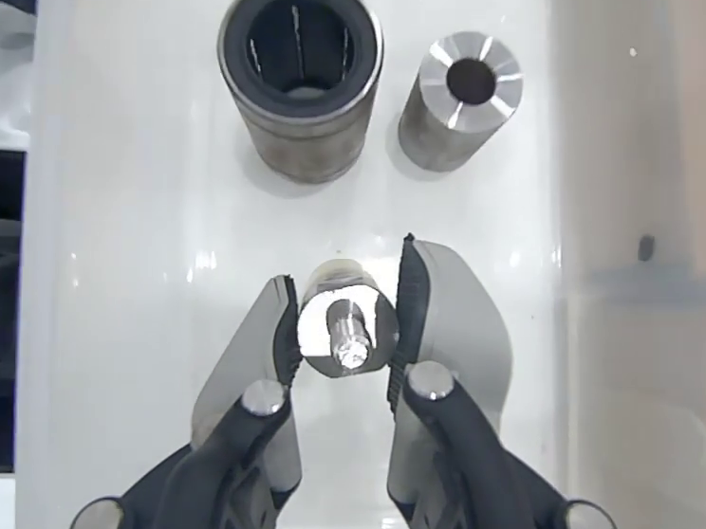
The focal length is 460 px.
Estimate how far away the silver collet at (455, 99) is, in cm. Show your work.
Physical size ≈ 3.6 cm
Edge pixels: (421, 65), (491, 135)
Apparent size = √((491 - 421)² + (135 - 65)²) = 99 px
Distance = focal length × physical size / apparent size = 460 × 3.6 / 99 = 16.7 cm
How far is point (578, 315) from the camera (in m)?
0.20
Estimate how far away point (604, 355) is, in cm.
18.5
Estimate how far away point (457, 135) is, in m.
0.17
